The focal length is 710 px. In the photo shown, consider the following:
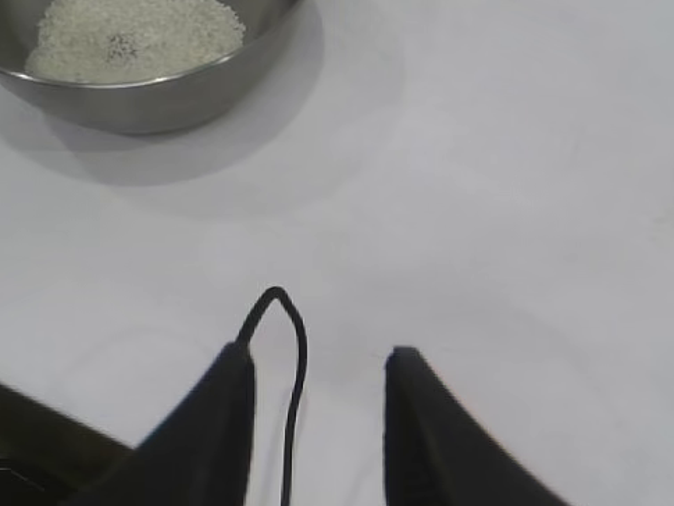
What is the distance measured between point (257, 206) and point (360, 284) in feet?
0.189

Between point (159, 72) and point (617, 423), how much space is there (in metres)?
0.249

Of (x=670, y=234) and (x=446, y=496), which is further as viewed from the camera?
(x=670, y=234)

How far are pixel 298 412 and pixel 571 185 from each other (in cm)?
16.1

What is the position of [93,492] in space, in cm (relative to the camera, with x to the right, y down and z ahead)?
(-2.5, 2.5, 7.6)

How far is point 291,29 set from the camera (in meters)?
0.297

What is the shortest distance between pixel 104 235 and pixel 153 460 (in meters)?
0.236

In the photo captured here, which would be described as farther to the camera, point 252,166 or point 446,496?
point 252,166

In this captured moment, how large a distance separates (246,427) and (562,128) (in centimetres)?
27.8

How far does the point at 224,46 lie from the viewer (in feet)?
1.118

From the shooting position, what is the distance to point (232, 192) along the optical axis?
316mm

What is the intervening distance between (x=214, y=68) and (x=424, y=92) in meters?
0.119

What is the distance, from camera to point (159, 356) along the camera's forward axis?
28.1cm

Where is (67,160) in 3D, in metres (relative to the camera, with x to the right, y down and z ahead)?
(-0.121, -0.042, 0.319)

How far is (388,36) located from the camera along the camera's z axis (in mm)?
362

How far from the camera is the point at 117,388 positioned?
10.79 inches

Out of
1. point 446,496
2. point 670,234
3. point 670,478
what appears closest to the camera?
point 446,496

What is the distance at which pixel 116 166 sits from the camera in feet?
1.044

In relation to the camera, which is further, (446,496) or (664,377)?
(664,377)

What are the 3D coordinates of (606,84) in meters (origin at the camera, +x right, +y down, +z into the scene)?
(0.135, -0.085, 0.356)

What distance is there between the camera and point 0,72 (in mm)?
257

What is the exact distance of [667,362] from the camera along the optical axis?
0.958ft

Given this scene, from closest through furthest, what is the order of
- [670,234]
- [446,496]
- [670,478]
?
1. [446,496]
2. [670,478]
3. [670,234]
